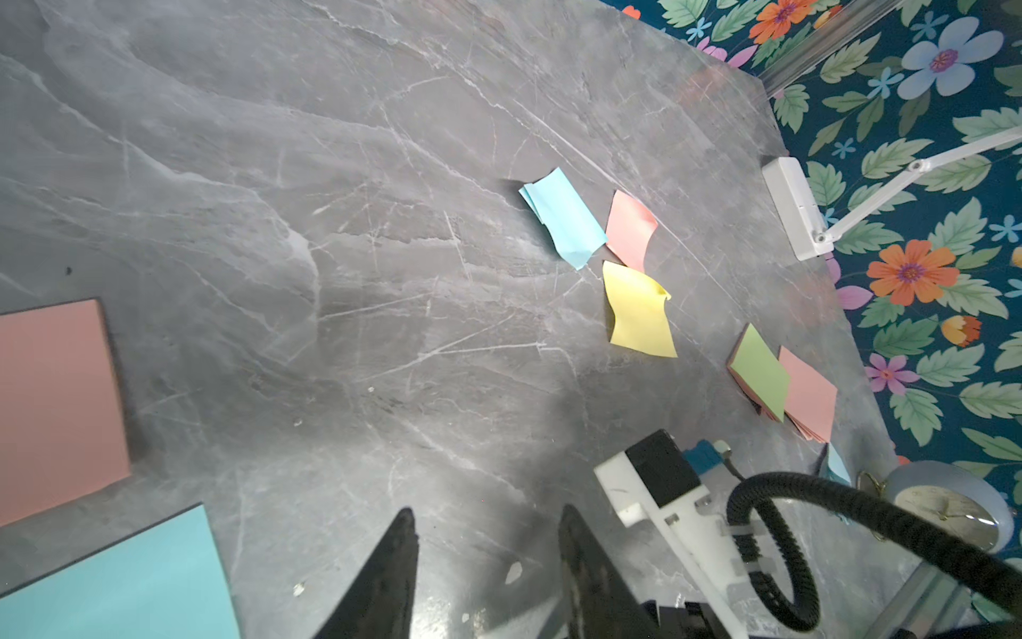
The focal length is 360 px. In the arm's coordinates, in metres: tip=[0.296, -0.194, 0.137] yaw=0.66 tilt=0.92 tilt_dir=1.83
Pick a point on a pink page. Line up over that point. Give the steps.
Pink page: pixel (633, 224)
Where the gripper would land: (392, 492)
Gap right in the picture ~ 0.212 m
Gap up in the picture ~ 0.220 m
Picture right, in the arm's axes = (cos(yaw), sin(yaw)) = (cos(0.66), sin(0.66)) = (0.790, 0.613)
Picture up, in the arm's axes = (-sin(yaw), cos(yaw)) = (-0.613, 0.790)
Move = gap right * picture right + gap up * picture up = 0.212 * (0.790, 0.613) + 0.220 * (-0.613, 0.790) = (0.033, 0.304) m
New position = tip + move = (0.296, -0.194) + (0.033, 0.304) = (0.329, 0.110) m
Length of the move = sqrt(0.033**2 + 0.304**2) = 0.306 m
Lined up to begin with (within 0.02 m)? 0.306 >= 0.02, so no
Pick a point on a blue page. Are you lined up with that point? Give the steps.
Blue page: pixel (555, 203)
Where the gripper would land: (392, 492)
Gap right in the picture ~ 0.117 m
Gap up in the picture ~ 0.211 m
Picture right, in the arm's axes = (cos(yaw), sin(yaw)) = (cos(0.66), sin(0.66)) = (0.790, 0.613)
Picture up, in the arm's axes = (-sin(yaw), cos(yaw)) = (-0.613, 0.790)
Move = gap right * picture right + gap up * picture up = 0.117 * (0.790, 0.613) + 0.211 * (-0.613, 0.790) = (-0.037, 0.238) m
New position = tip + move = (0.296, -0.194) + (-0.037, 0.238) = (0.259, 0.044) m
Length of the move = sqrt((-0.037)**2 + 0.238**2) = 0.241 m
Lined up (within 0.02 m)? 0.241 >= 0.02, so no
